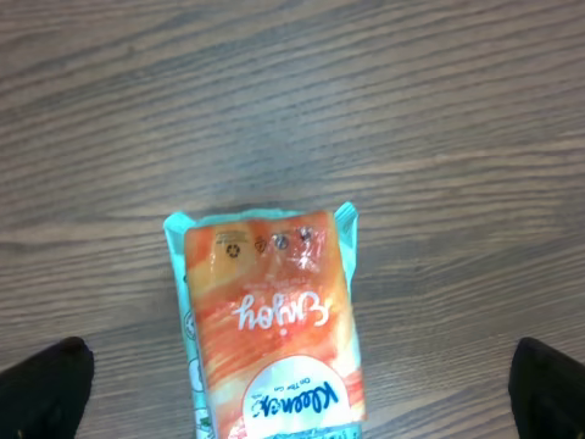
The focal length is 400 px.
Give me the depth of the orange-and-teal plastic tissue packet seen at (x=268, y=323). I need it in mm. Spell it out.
One hundred thirty-three millimetres.
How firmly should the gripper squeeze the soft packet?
Gently, so it isn't crushed
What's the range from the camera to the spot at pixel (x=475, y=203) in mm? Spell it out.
Two hundred seventy-four millimetres.
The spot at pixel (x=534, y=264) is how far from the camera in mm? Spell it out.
Two hundred seventy-eight millimetres.
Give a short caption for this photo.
Kleenex tissue packet on a wood-grain surface
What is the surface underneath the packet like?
Brown with wood grain
